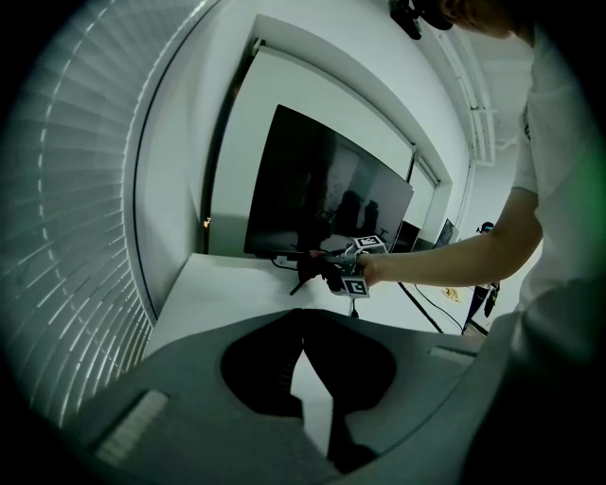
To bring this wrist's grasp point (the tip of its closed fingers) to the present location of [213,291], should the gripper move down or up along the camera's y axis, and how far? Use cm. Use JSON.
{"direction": "down", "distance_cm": 8.3}

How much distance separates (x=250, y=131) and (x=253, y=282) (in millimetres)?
599

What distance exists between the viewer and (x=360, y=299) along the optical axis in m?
0.468

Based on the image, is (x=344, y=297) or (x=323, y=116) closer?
(x=344, y=297)

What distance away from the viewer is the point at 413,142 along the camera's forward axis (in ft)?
2.847

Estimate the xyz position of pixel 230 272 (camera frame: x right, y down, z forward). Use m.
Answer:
(-0.233, 0.104, 0.427)

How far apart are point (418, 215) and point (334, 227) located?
1491 millimetres

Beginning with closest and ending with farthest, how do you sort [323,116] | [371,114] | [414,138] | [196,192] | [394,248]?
[196,192] → [323,116] → [371,114] → [414,138] → [394,248]

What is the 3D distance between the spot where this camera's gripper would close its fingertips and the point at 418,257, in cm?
26.8

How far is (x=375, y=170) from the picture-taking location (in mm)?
404

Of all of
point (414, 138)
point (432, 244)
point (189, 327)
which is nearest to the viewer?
point (189, 327)

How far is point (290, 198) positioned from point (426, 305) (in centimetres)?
74.6

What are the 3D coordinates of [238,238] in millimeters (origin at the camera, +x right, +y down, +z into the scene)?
(-310, -9, 652)

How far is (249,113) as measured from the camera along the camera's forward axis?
46.2cm

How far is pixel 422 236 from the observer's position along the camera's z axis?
1.462 m

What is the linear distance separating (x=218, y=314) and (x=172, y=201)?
12.30 inches

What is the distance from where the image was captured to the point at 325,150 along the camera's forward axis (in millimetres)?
322

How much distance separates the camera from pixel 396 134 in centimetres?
78.3

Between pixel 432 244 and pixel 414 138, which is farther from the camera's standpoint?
pixel 432 244

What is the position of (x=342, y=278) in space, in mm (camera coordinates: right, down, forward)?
(91, 90, 317)

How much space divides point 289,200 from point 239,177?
1.176ft

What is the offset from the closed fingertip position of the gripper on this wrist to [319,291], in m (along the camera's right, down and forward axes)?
(0.049, 0.120, 0.356)

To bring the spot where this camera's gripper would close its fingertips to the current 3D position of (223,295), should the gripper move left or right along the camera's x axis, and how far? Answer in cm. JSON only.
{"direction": "left", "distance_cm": 21.4}

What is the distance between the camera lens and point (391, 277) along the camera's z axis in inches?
10.83

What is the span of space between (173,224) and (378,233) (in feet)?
2.327

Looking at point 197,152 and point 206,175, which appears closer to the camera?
point 197,152

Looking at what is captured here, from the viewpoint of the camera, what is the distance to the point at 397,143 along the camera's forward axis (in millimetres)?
815
